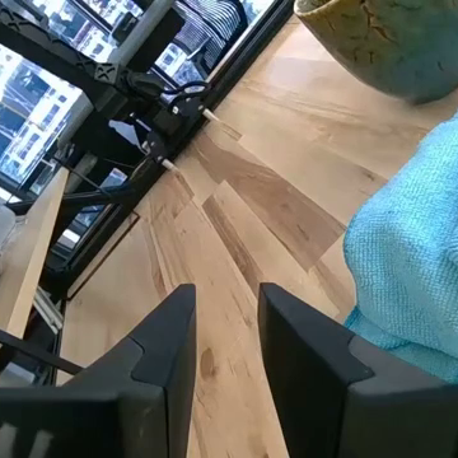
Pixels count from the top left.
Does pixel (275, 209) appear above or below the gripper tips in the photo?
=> above
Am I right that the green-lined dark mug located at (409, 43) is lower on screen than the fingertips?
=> no
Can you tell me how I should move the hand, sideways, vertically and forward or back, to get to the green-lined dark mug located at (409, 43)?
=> right 123 mm, up 75 mm, forward 183 mm
